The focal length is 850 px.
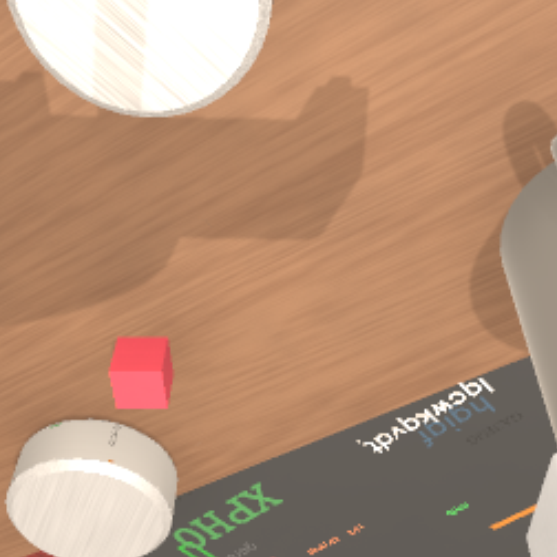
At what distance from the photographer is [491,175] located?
0.35m

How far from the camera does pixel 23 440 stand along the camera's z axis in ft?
1.47

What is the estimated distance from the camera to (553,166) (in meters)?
0.34

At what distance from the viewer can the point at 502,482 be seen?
45.9cm

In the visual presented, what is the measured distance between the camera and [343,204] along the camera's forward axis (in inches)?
14.11

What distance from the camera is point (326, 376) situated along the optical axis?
41.5 cm

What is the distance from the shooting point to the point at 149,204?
36.1 centimetres

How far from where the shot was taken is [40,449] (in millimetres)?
421

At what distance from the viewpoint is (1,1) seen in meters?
0.31
